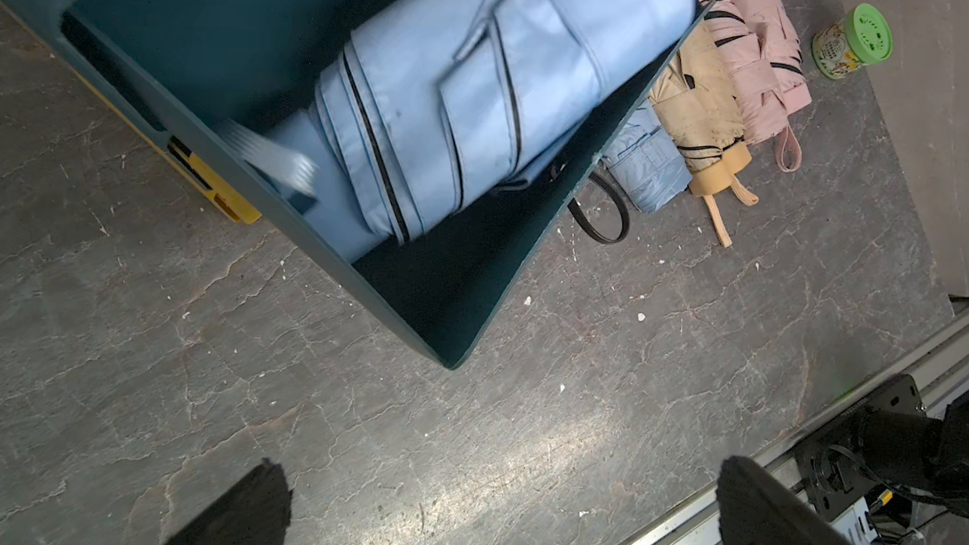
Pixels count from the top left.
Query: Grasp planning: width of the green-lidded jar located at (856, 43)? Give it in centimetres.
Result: Probably around 6 cm.
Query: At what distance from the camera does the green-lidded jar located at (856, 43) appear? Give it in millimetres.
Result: That's 519 mm.
